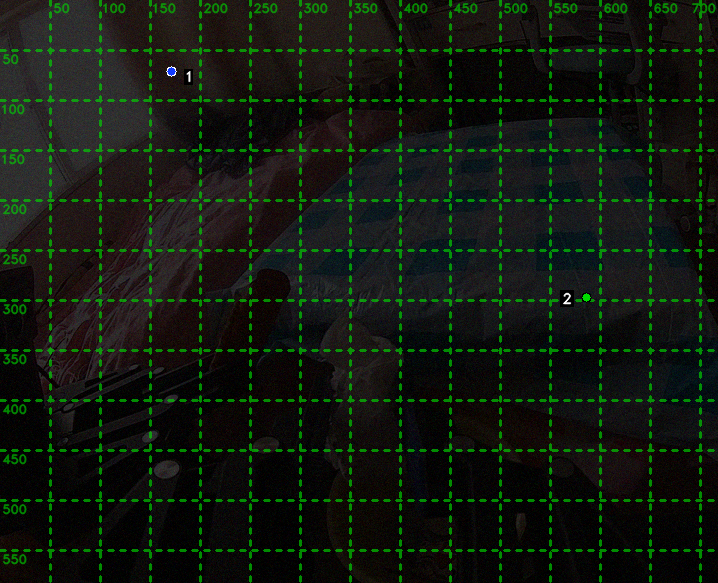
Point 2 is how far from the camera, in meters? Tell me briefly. 0.178m from the camera.
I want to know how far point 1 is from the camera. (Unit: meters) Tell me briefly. Depth: 1.208m.
